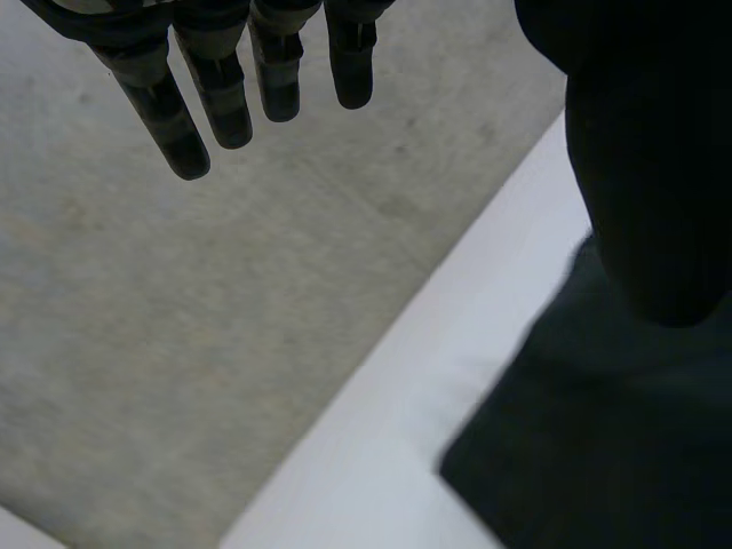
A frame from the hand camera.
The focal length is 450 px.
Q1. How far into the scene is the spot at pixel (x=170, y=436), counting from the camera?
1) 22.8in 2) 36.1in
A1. 1)

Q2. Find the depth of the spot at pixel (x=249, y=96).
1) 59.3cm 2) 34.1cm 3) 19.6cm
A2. 1)

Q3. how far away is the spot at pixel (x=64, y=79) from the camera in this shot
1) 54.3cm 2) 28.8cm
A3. 1)

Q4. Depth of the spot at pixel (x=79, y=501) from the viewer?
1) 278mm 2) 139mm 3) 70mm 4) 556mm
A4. 4)

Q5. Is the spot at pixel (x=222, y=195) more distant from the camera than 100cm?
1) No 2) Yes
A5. 1)

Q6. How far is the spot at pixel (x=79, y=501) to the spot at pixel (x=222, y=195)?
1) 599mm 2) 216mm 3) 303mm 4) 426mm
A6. 4)

